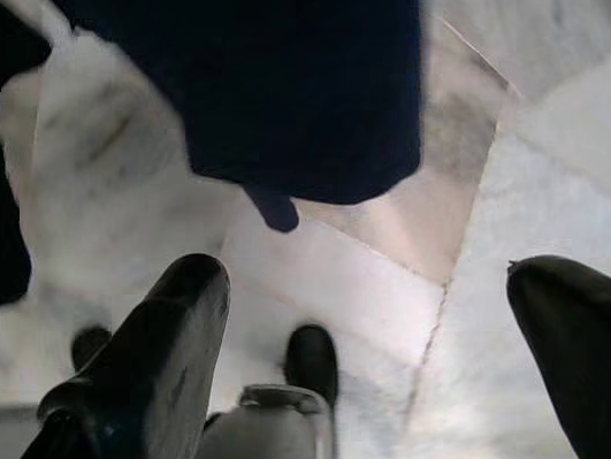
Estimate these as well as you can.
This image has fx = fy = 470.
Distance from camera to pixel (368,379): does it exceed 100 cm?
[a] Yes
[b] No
[b]
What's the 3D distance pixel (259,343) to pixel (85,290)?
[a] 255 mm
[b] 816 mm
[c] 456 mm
[a]
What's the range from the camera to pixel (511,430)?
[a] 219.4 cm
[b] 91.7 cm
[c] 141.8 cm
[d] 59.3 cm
[d]
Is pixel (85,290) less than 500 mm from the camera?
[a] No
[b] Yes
[a]
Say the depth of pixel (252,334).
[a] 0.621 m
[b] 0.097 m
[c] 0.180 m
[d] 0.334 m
[a]
